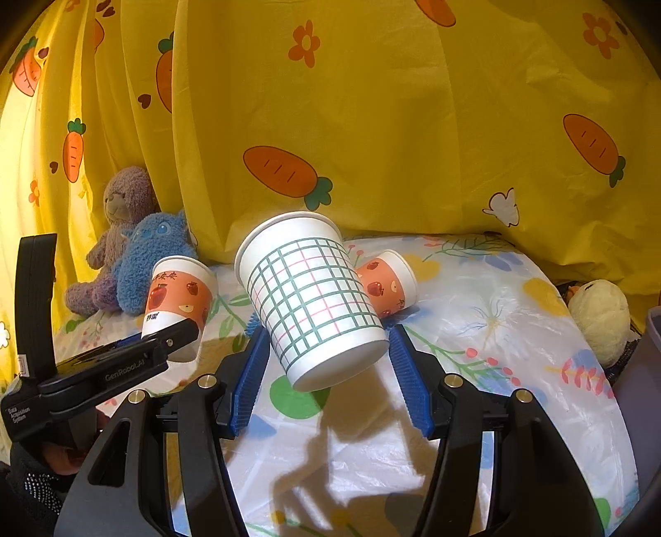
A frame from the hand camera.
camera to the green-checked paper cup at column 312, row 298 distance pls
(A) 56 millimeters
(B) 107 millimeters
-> B
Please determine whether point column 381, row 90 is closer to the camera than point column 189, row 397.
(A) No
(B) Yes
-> A
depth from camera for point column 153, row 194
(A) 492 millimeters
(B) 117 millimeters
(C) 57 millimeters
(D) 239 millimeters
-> A
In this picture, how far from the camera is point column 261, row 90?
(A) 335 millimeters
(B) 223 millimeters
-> A
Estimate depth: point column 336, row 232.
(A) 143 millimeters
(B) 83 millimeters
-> A
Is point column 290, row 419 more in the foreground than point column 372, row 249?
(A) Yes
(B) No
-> A
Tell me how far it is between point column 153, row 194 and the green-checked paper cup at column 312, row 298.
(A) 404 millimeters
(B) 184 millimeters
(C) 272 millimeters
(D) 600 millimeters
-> D
